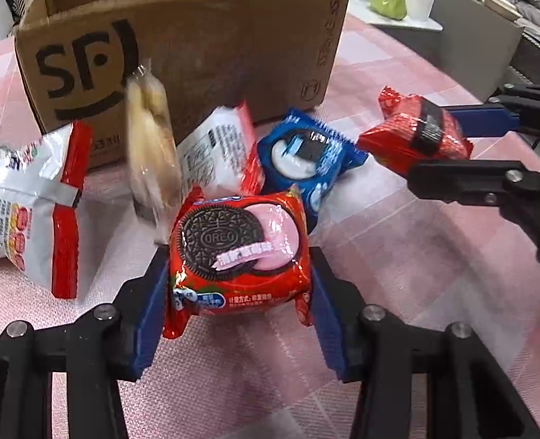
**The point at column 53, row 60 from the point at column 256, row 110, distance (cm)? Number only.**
17.4

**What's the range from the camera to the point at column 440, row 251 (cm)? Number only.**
22.0

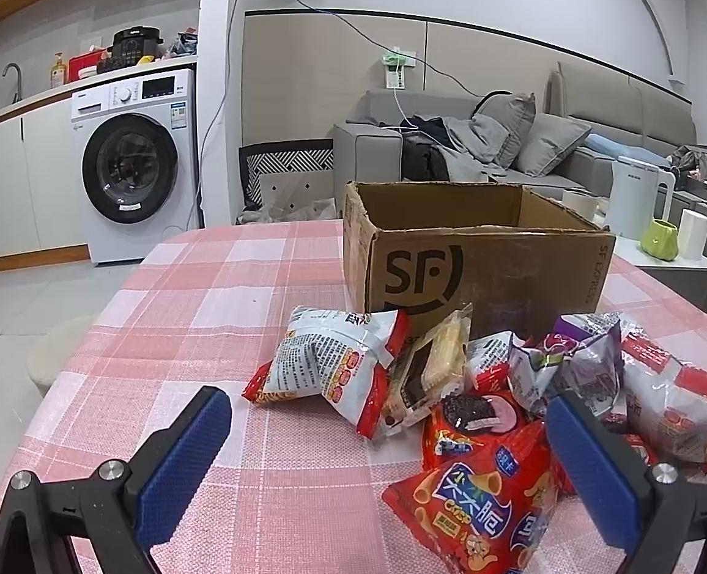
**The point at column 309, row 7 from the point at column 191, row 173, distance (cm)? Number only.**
135.8

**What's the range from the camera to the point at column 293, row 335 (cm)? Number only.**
29.2

